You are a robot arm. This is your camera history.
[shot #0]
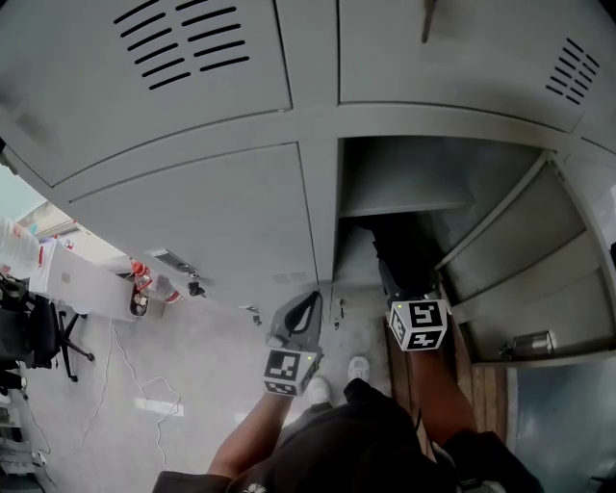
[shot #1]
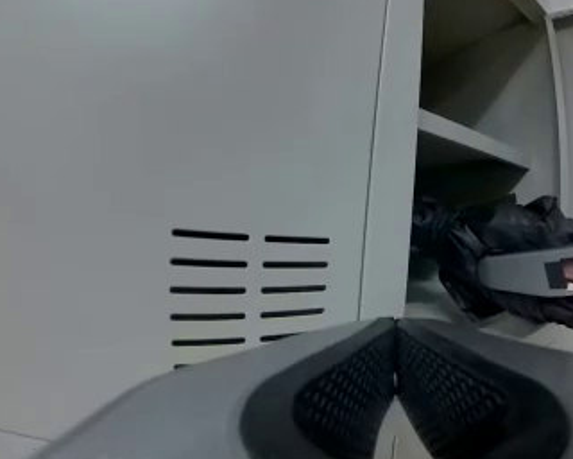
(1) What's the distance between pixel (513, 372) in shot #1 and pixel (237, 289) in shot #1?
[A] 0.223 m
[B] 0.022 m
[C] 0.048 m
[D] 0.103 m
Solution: D
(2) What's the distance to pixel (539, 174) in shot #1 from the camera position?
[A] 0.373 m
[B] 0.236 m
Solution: B
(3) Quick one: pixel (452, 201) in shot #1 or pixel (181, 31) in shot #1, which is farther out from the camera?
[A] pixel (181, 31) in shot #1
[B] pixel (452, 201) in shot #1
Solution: B
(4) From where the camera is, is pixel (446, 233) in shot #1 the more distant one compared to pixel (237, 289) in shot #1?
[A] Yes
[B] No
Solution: A
